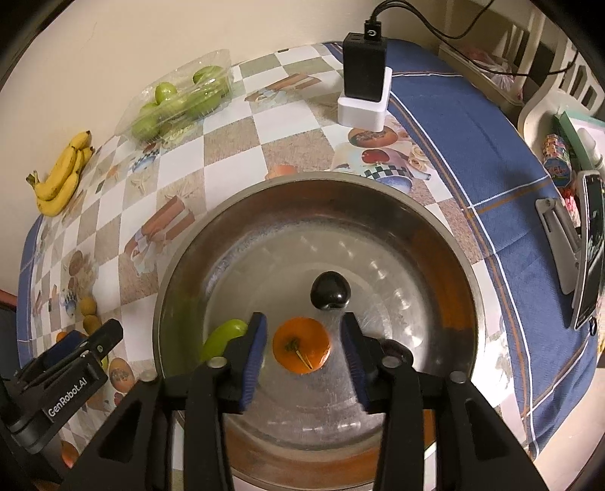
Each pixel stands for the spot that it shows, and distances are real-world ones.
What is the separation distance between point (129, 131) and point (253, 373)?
13.97 inches

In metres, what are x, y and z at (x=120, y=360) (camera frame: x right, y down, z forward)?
(-0.198, 0.110, 0.178)

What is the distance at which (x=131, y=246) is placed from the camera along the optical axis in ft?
0.698

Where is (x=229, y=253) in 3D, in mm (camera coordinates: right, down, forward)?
(-59, -5, 182)

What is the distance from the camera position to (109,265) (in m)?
0.214

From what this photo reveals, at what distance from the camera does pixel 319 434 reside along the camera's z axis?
139 millimetres

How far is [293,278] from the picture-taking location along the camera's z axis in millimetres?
176

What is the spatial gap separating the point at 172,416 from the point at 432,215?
0.598ft

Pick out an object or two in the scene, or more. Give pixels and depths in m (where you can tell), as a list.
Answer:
- steel bowl (378, 189): 0.152 m
- green fruit (223, 338)
- dark round fruit (330, 291): 0.148 m
- orange (301, 346): 0.130 m
- white block (362, 112): 0.190 m
- stand (588, 246)

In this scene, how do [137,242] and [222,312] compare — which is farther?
[137,242]

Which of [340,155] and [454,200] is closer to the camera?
[454,200]

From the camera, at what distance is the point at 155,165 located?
0.243m

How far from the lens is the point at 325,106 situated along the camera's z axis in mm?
228

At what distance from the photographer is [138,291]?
19.6 cm

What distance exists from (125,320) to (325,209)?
23.2 cm

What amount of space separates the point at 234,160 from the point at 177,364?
7.88 inches

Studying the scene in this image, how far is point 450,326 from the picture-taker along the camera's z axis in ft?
0.445

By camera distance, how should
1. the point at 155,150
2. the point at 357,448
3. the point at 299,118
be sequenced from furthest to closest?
the point at 155,150 > the point at 299,118 > the point at 357,448
